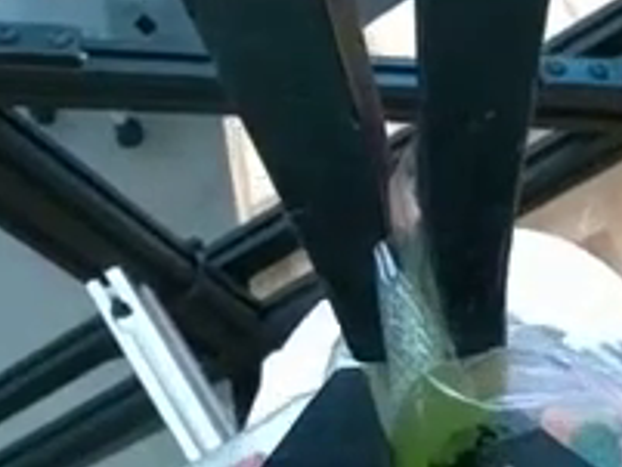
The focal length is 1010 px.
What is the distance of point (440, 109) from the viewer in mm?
83

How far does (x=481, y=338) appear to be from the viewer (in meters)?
0.092

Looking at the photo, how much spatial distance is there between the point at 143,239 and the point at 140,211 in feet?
0.041

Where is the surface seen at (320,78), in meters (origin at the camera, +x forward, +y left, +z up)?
(0.085, -0.001, 0.013)

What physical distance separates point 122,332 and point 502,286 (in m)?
0.384

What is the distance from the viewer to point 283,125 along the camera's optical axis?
0.284 ft

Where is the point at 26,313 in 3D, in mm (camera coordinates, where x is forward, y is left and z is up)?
(2401, 672, -191)

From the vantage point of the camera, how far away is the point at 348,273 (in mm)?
91

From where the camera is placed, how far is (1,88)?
0.378 metres

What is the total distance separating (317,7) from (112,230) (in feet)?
1.218

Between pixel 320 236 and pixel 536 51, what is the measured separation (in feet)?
0.080

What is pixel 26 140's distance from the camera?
40.5 centimetres

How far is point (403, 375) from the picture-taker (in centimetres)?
9.1

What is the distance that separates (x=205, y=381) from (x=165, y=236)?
70 mm

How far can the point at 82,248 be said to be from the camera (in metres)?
0.442

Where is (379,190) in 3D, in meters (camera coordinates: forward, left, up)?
(0.087, -0.006, 0.004)

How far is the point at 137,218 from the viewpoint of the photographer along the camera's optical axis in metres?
0.452
